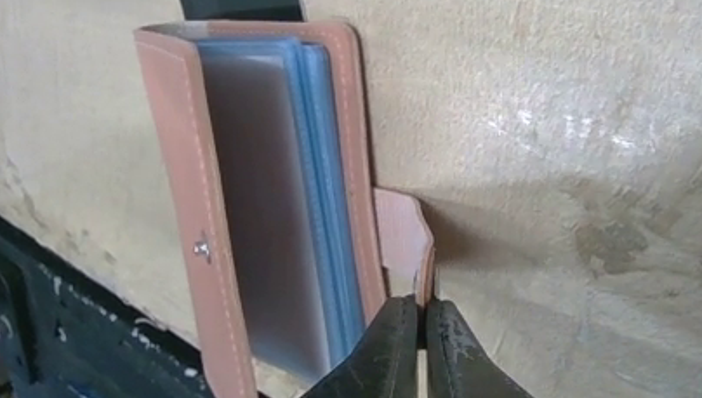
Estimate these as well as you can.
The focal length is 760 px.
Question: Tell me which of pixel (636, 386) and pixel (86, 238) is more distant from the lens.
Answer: pixel (86, 238)

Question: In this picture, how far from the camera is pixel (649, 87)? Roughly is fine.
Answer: 13 centimeters

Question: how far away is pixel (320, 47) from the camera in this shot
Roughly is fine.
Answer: 18 centimeters

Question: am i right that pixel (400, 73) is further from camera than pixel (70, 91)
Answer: no

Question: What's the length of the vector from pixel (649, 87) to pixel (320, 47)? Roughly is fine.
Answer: 8 centimeters

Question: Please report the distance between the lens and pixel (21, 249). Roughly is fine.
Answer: 40 centimeters

